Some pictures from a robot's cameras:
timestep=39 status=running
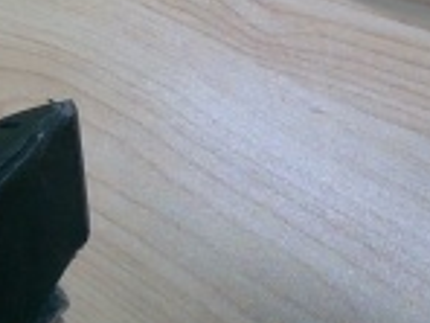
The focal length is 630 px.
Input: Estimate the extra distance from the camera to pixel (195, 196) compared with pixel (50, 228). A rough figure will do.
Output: approximately 6 cm
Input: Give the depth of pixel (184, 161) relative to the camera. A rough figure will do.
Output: approximately 15 cm
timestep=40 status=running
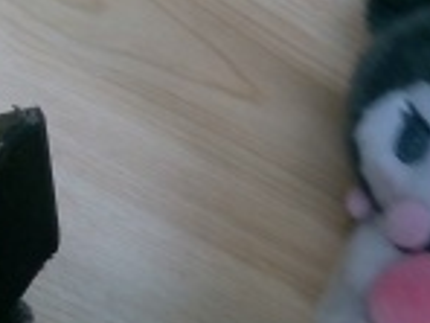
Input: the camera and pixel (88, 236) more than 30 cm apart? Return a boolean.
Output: false
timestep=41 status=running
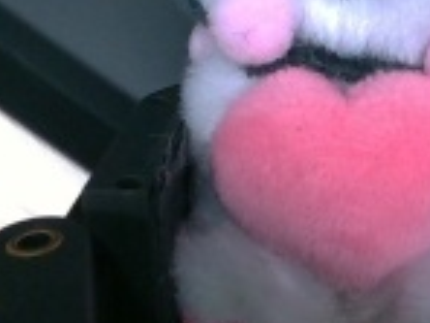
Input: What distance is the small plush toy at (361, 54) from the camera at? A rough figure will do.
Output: approximately 7 cm
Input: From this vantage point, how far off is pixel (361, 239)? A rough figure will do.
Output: approximately 7 cm
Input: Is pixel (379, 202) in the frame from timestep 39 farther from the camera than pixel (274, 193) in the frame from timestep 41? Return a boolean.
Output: true
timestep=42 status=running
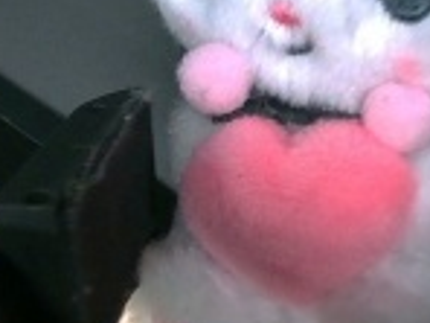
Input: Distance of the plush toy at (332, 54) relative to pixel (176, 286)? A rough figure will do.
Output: approximately 4 cm
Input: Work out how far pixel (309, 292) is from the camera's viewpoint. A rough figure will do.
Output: approximately 9 cm
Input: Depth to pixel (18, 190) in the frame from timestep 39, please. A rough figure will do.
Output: approximately 8 cm
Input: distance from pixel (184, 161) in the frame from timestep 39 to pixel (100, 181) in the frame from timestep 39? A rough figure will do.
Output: approximately 2 cm
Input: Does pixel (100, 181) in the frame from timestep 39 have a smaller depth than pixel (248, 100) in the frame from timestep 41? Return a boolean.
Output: false
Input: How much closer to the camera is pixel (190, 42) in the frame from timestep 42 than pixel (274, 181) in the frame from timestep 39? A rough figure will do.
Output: 6 cm
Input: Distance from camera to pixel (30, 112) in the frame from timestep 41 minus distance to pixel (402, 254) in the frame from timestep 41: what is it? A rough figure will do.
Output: approximately 8 cm
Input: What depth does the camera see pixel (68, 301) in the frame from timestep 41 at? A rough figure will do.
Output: approximately 6 cm
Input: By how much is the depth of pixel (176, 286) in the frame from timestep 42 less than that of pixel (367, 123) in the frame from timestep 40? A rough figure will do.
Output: 6 cm
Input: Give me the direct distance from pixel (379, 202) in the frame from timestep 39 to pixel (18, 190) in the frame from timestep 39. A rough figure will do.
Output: approximately 9 cm
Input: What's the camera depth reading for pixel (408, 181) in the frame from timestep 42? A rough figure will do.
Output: approximately 8 cm
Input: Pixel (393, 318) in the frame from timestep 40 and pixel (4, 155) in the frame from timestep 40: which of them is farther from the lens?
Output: pixel (393, 318) in the frame from timestep 40
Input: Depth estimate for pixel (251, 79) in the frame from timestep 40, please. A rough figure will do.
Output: approximately 17 cm
